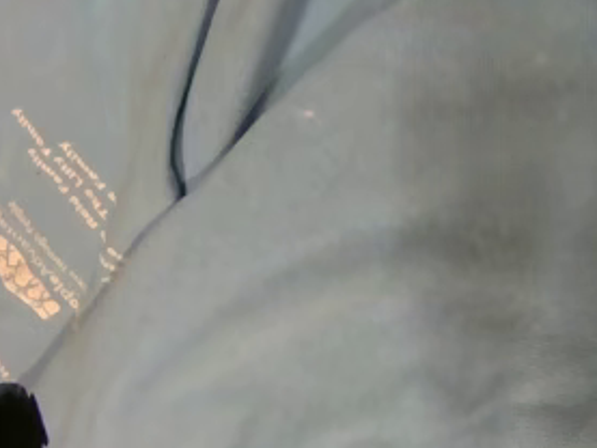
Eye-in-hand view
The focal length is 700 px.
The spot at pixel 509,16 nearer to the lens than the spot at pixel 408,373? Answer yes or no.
yes
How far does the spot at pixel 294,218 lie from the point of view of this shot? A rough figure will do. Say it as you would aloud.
nine inches
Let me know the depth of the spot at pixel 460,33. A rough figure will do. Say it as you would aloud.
seven inches
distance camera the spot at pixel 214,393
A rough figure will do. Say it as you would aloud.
eleven inches
